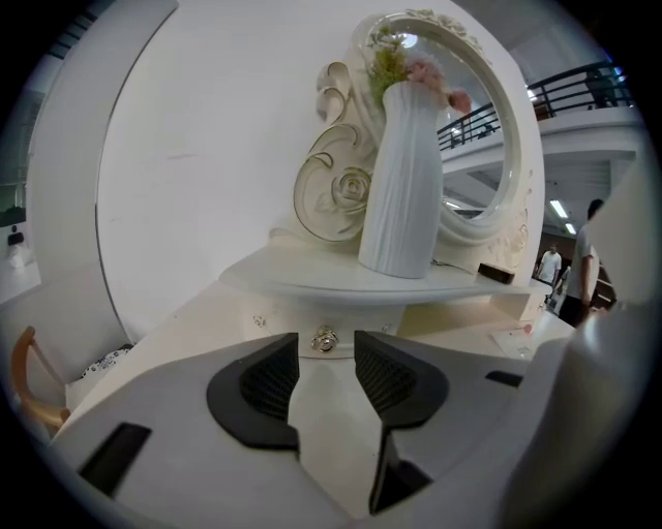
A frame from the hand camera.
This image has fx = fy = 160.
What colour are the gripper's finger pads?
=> The gripper's finger pads are black.
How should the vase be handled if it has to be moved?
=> Grip its body gently and keep it upright.
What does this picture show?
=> A robot gripper faces an ornate dressing table with an oval mirror and a vase of flowers, with people in the background on the right.
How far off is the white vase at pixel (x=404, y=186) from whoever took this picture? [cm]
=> 13.6 centimetres.
